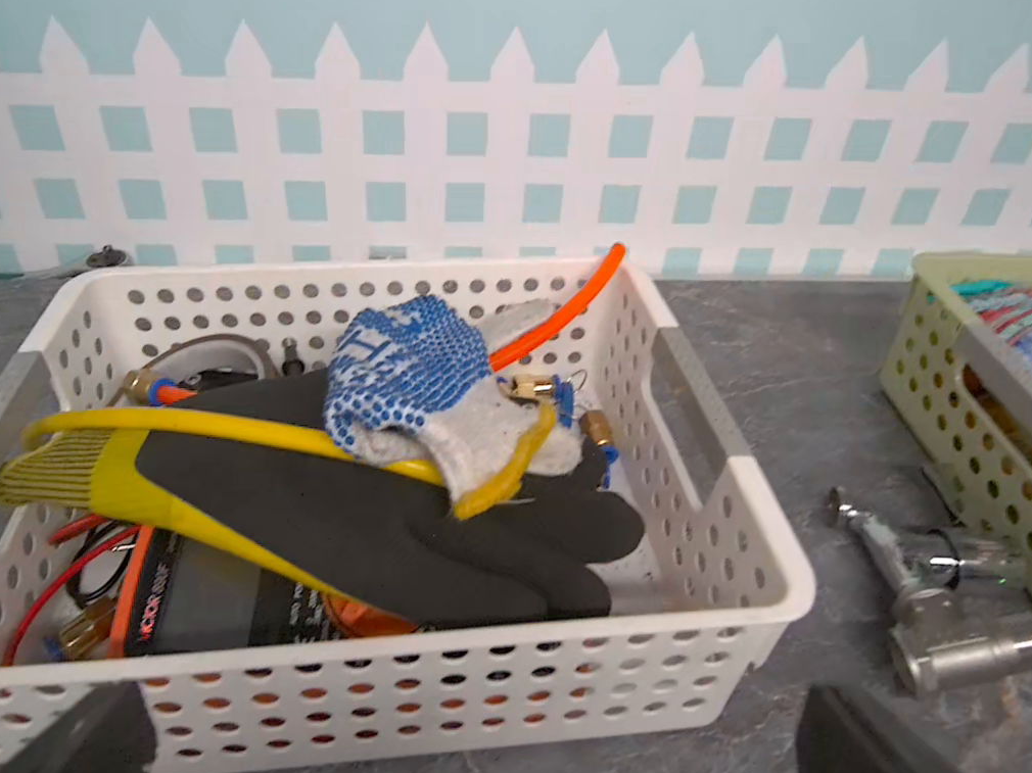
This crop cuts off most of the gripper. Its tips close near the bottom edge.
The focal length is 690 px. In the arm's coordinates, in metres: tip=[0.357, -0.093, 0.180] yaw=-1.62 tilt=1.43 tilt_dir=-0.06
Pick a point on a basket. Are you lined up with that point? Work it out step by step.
Basket: pixel (263, 708)
Spot straight below the gripper: below the image
Offset right in the image ≈ -0.060 m
Offset up in the image ≈ 0.067 m
Image right, in the arm's axes = (cos(yaw), sin(yaw)) = (cos(-1.62), sin(-1.62)) = (-0.049, -0.999)
Image up, in the arm's axes = (-sin(yaw), cos(yaw)) = (0.999, -0.049)
Move = offset right · image right + offset up · image up = -0.060 · (-0.049, -0.999) + 0.067 · (0.999, -0.049) = (0.070, 0.057) m
Goal = tip + move = (0.357, -0.093) + (0.070, 0.057) = (0.427, -0.036) m
Distance to move = √(0.070² + 0.057²) = 0.090 m
Lined up (within 0.02 m)? 0.090 ≥ 0.02, so no
